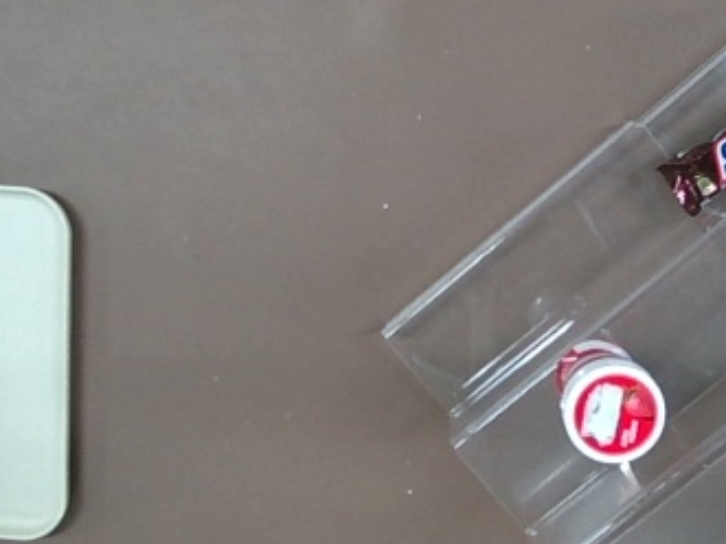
(1) From where this photo was taken, how far away is the spot at pixel (5, 435), in centimetres? Round it.
Solution: 67 cm.
(2) Say the depth of the spot at pixel (321, 371). Measure in centimetres. Round it.
Solution: 63 cm.
(3) What's the depth of the spot at pixel (472, 380) in this frame, in centimetres? Round it.
Solution: 60 cm.
